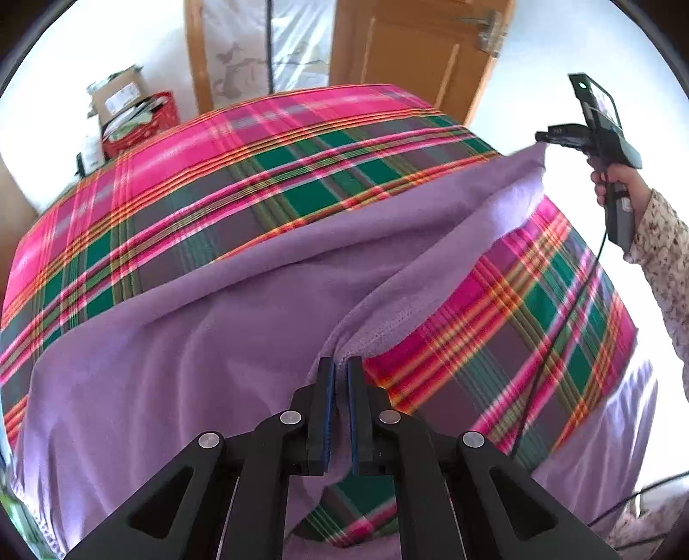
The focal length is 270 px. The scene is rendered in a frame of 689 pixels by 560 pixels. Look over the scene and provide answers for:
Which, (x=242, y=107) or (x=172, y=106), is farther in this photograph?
(x=172, y=106)

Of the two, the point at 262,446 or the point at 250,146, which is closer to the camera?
the point at 262,446

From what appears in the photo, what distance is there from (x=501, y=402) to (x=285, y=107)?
16.52 inches

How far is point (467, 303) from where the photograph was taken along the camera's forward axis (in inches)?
7.26

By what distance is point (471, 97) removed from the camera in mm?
647

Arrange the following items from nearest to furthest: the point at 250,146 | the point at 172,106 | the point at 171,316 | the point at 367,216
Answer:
1. the point at 171,316
2. the point at 367,216
3. the point at 250,146
4. the point at 172,106

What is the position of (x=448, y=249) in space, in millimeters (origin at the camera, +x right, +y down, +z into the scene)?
(68, -30, 160)

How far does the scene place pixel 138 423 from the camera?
0.110m

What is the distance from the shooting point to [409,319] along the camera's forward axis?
0.464ft

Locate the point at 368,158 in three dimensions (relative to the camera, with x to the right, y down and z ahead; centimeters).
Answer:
(2.6, -14.5, 25.3)

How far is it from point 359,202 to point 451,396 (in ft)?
0.556

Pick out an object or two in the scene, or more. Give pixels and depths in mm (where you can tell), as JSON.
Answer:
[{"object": "floral sleeve", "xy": [663, 246]}, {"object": "purple garment", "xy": [241, 310], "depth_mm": 155}]

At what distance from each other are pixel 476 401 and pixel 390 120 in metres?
0.351

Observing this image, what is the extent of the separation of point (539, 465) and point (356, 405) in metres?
0.178

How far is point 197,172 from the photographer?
222 mm

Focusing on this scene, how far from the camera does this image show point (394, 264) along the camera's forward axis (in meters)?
0.175

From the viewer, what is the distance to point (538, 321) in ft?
0.607

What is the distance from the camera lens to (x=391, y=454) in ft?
0.217
